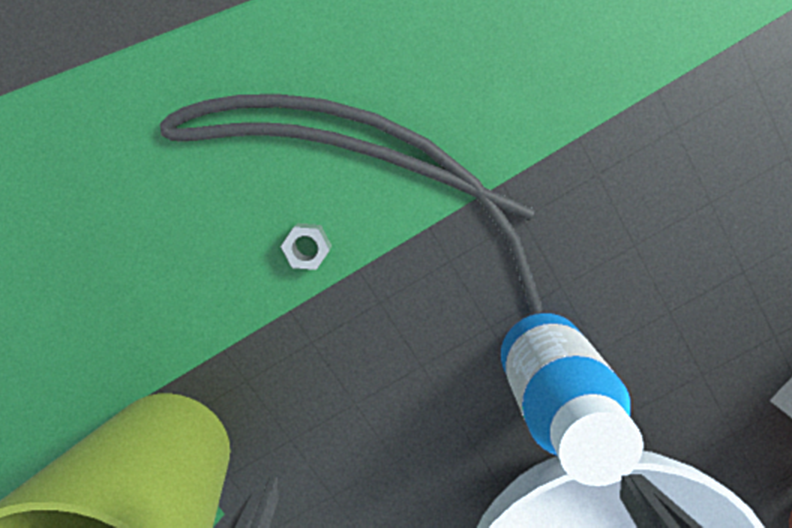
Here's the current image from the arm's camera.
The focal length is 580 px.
Estimate the sideways and vertical offset of the nut near [300, 258] from the gripper's line of sight. (in inches) Answer: 2.4 in left and 1.2 in up in the end effector's frame.
Figure out if the end effector must move up or down in its own image frame to point at point [686, 39]. Answer: Up, in the camera frame.
The cup near [128, 474] within 3 in of the fingers' ends? (Y/N) Answer: N
How much more forward travel do the fingers need to be level with the nut near [300, 258], in inches? Answer: The nut near [300, 258]: 5.2 in.
Would point [686, 39] remain out ahead of the end effector after it moves 3 in forward? (Y/N) Answer: Y
Horizontal alignment with the bottle near [570, 399] requires moving which way, left or right? Answer: From what I can see, right.
Is point [593, 134] left or right of the gripper, and by how much, in inches? Answer: It comes to 3.0 in right.
Distance the end effector must still advance to draw level with the bottle near [570, 399], in inches? Answer: 2.8 in ahead.
